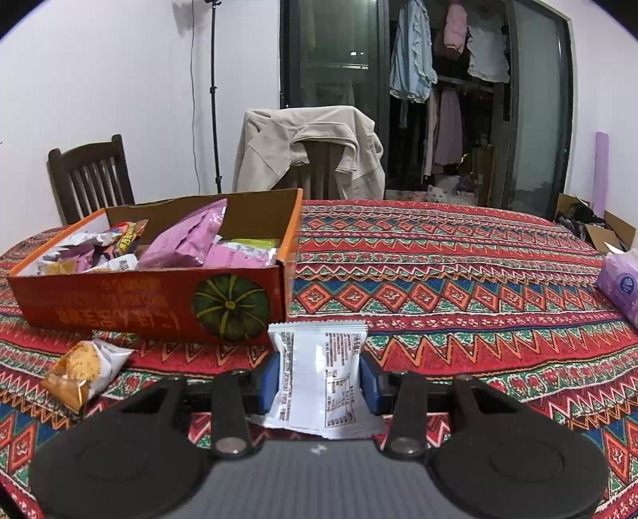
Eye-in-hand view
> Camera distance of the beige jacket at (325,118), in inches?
I'd estimate 37.4 inches.
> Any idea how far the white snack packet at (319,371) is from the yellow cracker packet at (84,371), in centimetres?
I get 17.0 centimetres.
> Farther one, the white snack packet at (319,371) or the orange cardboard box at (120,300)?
The orange cardboard box sits farther back.
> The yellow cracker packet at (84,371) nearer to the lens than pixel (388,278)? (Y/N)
Y
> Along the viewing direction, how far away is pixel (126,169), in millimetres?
937 millimetres.
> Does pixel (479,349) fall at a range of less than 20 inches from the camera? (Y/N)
Y
